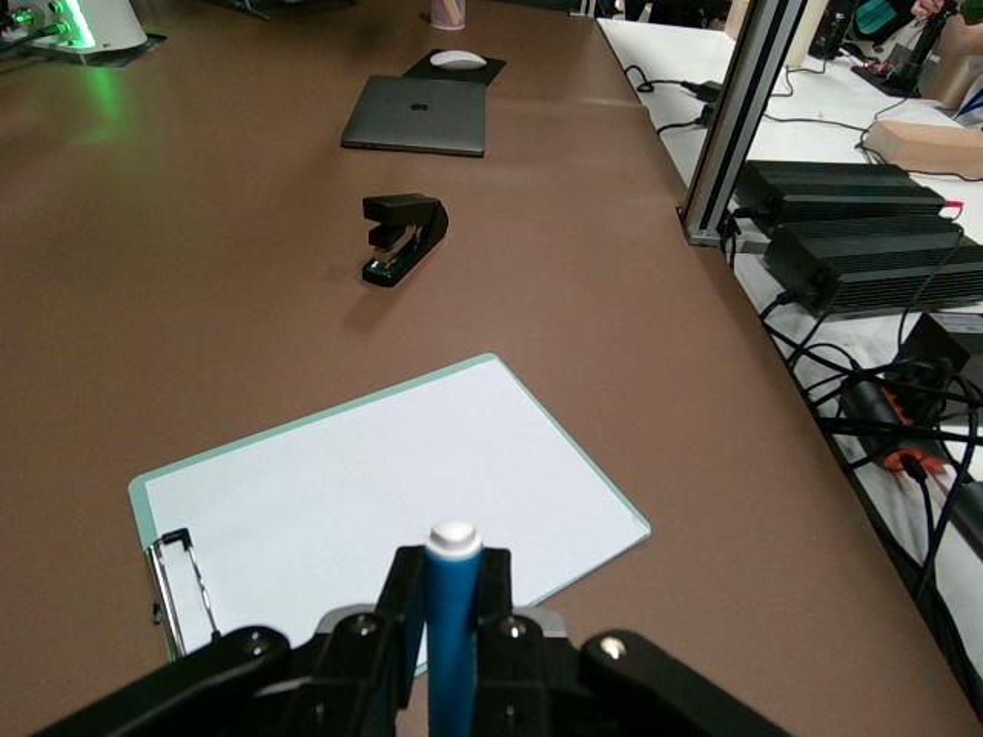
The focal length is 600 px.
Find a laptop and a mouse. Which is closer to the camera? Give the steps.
Laptop: pixel (404, 114), depth ≈ 95.3 cm
Mouse: pixel (446, 60), depth ≈ 116.3 cm
Compare the depths: 95.3 < 116.3
Closer: laptop
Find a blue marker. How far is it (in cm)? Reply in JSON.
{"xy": [452, 556], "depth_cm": 14.8}
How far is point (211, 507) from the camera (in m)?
0.410
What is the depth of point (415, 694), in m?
0.336
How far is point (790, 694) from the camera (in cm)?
35.3
